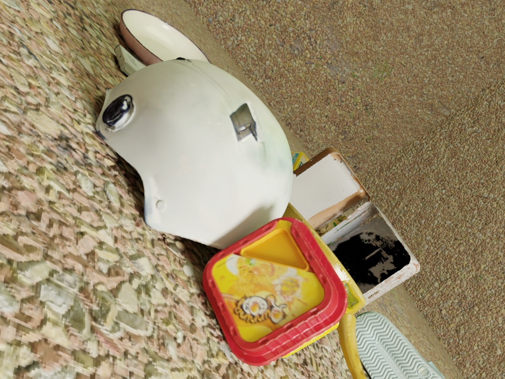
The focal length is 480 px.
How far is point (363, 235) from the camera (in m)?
0.752
